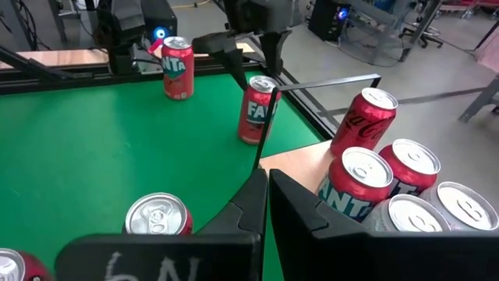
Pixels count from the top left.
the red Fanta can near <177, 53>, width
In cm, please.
6.1 centimetres
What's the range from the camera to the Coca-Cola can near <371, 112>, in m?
0.364 metres
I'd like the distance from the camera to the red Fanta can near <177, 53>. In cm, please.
49.4 centimetres
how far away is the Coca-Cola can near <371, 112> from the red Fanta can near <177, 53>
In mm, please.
365 millimetres
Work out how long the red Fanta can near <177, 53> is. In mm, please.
128 millimetres
